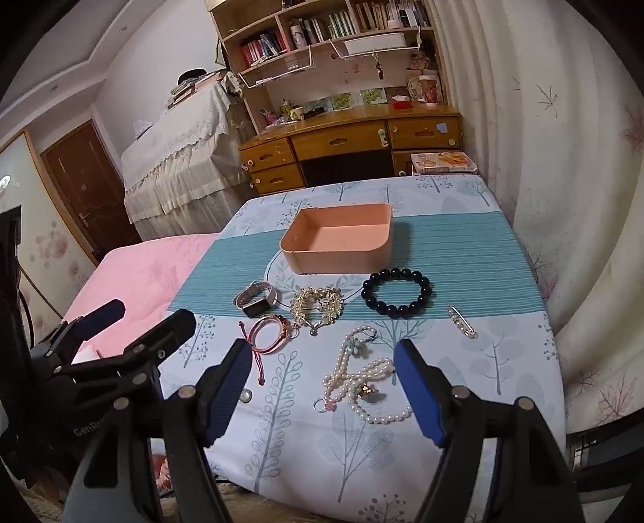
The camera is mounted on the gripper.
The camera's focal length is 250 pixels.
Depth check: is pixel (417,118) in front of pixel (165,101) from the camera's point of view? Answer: Yep
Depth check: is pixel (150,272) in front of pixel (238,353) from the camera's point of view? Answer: Nope
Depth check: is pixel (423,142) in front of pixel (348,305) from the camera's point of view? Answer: Nope
